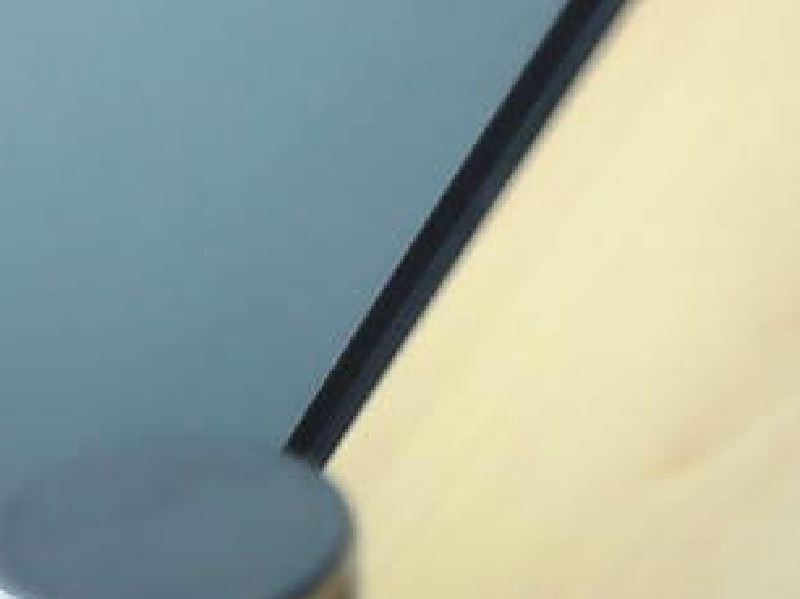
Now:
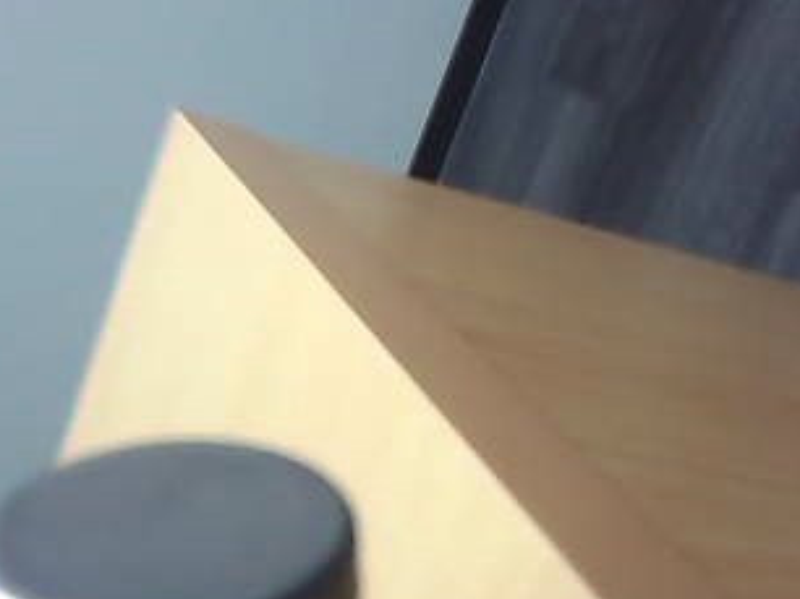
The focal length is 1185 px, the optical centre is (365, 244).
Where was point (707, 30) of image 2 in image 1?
out of view
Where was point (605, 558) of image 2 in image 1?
out of view
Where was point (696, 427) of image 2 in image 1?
out of view
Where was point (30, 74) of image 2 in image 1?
out of view
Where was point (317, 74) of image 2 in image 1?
out of view
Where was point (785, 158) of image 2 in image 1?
out of view
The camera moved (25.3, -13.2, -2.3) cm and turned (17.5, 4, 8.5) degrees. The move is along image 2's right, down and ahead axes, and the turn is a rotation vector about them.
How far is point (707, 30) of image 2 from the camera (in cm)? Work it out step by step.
In image 1: out of view, so can't triangulate
Estimated depth: about 140.8 cm
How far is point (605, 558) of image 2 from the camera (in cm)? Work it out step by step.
In image 1: out of view, so can't triangulate
Estimated depth: about 23.8 cm
